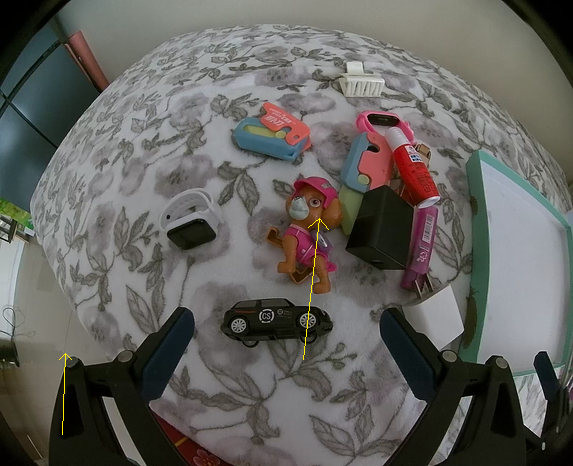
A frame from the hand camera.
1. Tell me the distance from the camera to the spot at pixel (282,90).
9.2 inches
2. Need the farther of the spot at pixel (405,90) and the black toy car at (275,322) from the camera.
the spot at pixel (405,90)
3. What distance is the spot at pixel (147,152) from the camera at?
8.9 inches
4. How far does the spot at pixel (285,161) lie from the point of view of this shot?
7.8 inches
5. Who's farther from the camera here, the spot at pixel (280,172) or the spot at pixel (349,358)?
the spot at pixel (280,172)
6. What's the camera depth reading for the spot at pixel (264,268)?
6.8 inches
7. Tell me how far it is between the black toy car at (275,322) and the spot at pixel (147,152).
10.2 inches
